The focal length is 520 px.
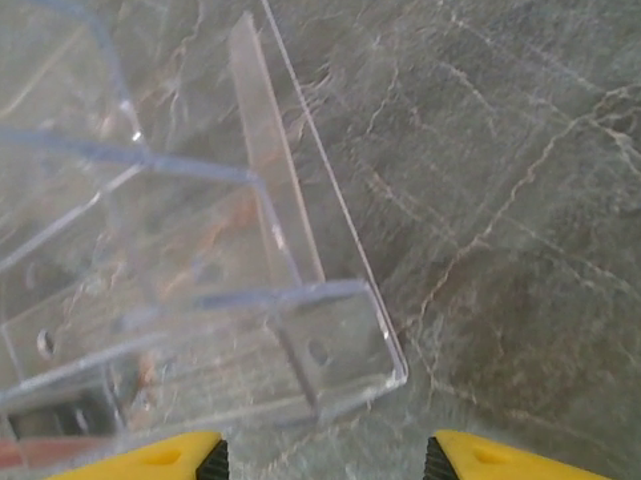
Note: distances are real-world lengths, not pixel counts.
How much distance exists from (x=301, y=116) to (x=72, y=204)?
0.083 metres

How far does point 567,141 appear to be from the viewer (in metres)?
0.084

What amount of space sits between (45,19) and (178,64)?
54 millimetres

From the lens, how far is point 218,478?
8.6 centimetres

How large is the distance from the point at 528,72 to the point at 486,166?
17mm

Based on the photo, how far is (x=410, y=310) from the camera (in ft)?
0.339

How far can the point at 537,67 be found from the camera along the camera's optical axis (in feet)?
0.278

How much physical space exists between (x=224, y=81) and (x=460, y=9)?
0.054 meters

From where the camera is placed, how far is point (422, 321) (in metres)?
0.102

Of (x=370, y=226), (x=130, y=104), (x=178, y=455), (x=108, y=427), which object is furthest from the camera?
(x=108, y=427)

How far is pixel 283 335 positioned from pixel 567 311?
6.1 cm

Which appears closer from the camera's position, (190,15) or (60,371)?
(190,15)

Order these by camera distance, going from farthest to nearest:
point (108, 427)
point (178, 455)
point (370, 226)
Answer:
1. point (108, 427)
2. point (370, 226)
3. point (178, 455)

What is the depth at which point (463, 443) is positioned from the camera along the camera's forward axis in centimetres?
8.1

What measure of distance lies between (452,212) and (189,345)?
0.080m

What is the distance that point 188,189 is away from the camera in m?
0.129

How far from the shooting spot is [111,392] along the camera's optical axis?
0.160 meters

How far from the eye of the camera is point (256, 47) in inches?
4.44

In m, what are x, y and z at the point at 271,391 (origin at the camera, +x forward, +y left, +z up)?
(0.126, 0.012, -0.037)

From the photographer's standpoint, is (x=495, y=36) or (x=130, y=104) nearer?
(x=495, y=36)

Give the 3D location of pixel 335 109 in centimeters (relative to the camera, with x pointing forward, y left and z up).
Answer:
(10.5, -0.3, 2.6)

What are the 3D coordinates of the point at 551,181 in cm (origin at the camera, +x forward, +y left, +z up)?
(8.6, -3.8, 1.0)

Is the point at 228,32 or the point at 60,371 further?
the point at 60,371
